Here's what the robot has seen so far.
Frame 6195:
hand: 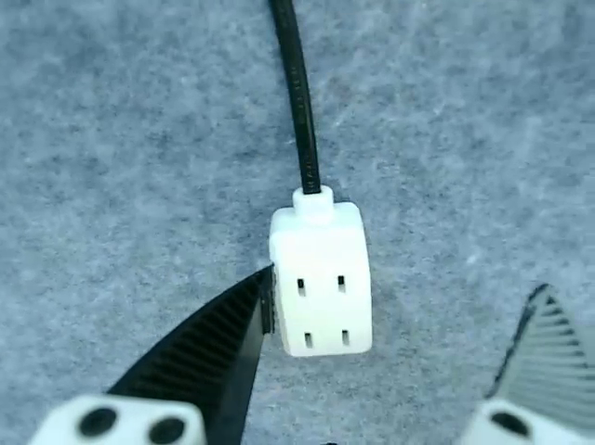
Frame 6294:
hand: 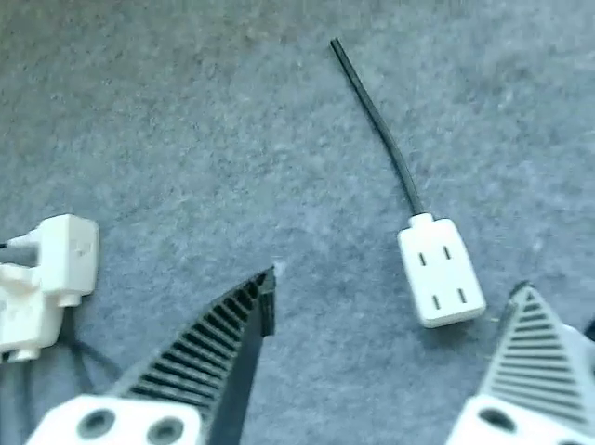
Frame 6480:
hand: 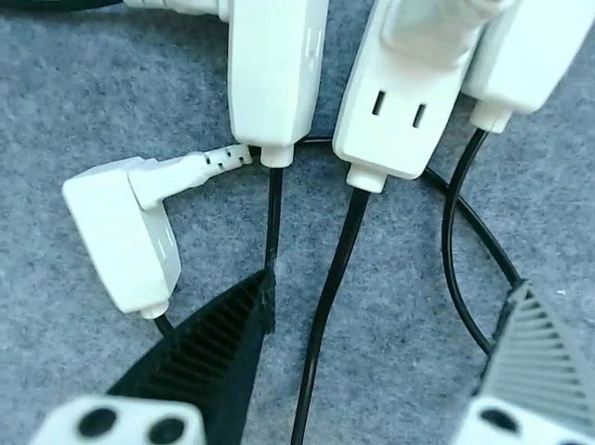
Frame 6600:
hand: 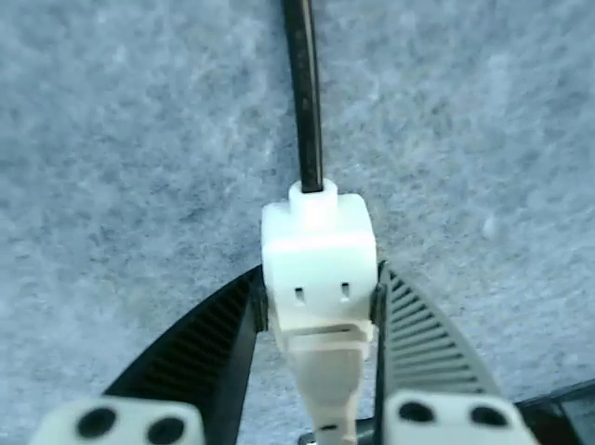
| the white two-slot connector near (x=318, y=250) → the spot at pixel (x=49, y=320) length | 9.4 cm. |
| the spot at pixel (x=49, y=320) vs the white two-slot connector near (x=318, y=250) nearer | The white two-slot connector near (x=318, y=250). |
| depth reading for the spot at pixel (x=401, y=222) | 12.0 cm. |
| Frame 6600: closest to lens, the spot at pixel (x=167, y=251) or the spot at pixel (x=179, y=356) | The spot at pixel (x=179, y=356). |
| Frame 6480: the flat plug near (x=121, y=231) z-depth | 13.2 cm. |
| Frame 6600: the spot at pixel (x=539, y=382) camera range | 20.3 cm. |
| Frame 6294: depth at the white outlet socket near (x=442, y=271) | 19.8 cm. |
